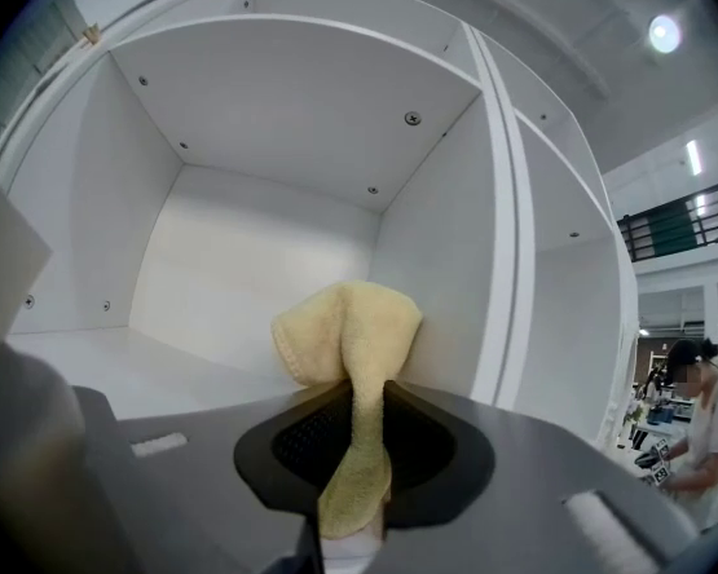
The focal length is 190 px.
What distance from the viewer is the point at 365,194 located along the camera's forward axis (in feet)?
0.93

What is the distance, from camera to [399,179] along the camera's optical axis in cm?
23.1

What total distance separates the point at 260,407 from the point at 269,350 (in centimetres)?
23.2

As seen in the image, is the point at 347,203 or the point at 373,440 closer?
the point at 373,440

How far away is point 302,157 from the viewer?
0.743 feet

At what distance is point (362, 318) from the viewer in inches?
4.44

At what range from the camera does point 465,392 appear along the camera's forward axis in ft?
0.26

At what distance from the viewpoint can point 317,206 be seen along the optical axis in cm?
30.5

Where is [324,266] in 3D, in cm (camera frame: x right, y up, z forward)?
(-5.4, 3.1, 30.0)

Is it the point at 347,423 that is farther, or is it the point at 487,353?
the point at 347,423

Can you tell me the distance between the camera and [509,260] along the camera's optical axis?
3.04 inches

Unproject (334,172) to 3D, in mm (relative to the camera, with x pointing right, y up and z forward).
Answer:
(-35, 157, 247)

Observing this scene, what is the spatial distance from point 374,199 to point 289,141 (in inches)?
5.78

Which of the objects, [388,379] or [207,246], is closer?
[388,379]

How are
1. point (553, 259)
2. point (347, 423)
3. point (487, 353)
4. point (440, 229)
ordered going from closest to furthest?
point (487, 353) < point (347, 423) < point (440, 229) < point (553, 259)

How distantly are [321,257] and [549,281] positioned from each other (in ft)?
1.28

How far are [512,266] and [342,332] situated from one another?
9.9cm

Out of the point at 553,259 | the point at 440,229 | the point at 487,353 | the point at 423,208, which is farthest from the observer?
the point at 553,259

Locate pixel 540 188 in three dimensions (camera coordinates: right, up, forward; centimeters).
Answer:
(35.8, 20.0, 27.5)

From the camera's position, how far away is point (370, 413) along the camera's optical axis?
9.9cm

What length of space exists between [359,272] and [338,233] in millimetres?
71

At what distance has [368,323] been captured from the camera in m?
0.11

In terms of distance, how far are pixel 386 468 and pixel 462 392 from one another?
71mm
